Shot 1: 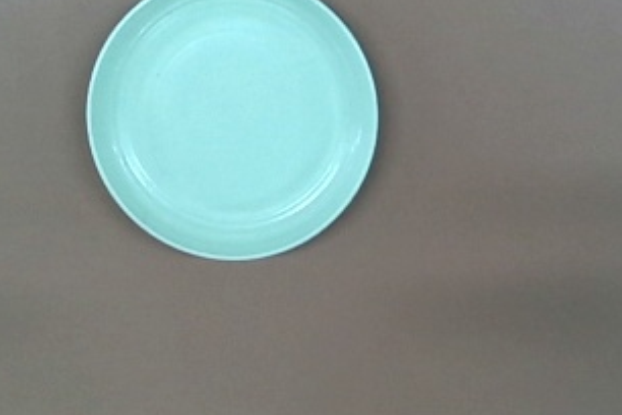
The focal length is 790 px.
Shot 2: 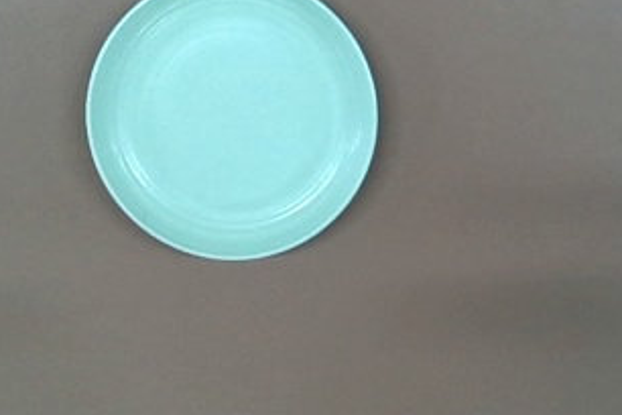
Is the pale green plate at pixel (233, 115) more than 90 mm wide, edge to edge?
Yes

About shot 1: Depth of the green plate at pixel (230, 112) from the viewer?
559 mm

